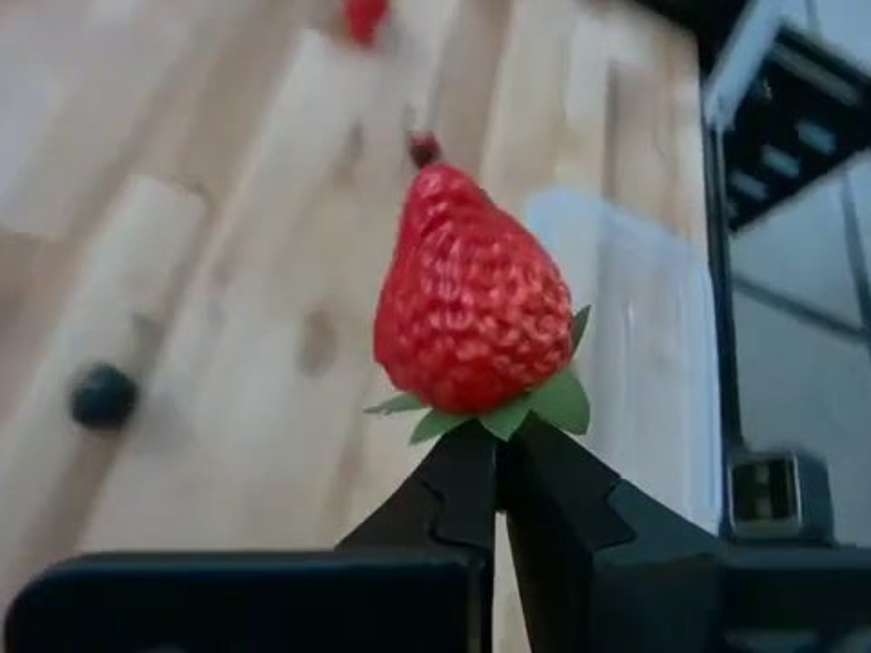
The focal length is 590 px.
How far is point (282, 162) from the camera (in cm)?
32.4
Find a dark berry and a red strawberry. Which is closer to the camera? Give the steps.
Dark berry: pixel (102, 398), depth: about 22.9 cm
Red strawberry: pixel (472, 287), depth: about 8.8 cm
Comparison: 8.8 < 22.9
Closer: red strawberry
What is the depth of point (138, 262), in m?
0.274
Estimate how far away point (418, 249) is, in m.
0.096
